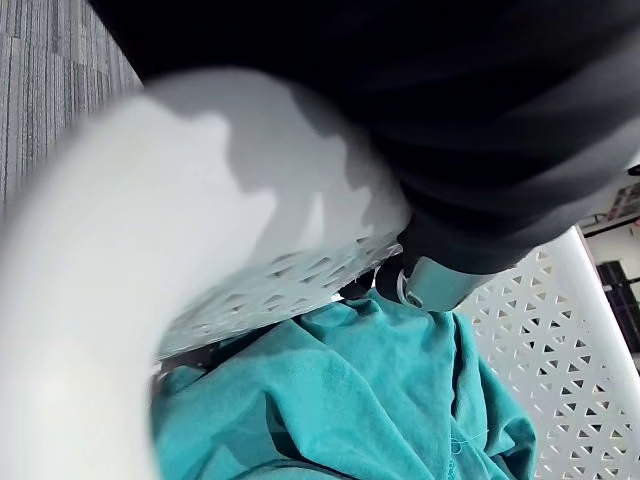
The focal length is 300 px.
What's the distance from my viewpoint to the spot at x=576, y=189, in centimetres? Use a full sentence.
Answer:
The spot at x=576, y=189 appears at a camera distance of 5.3 centimetres.
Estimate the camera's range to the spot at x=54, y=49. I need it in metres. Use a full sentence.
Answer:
Seen from the camera, the spot at x=54, y=49 lies at a depth of 0.641 metres.
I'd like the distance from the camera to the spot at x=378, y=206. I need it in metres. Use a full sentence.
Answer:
The range from the camera to the spot at x=378, y=206 is 0.067 metres.
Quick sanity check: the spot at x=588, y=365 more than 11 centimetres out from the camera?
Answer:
yes
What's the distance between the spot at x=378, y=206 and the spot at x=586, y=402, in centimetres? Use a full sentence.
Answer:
Between the spot at x=378, y=206 and the spot at x=586, y=402, the distance is 22.2 centimetres.
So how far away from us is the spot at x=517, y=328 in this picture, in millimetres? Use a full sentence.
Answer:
The spot at x=517, y=328 sits 209 millimetres from the camera.
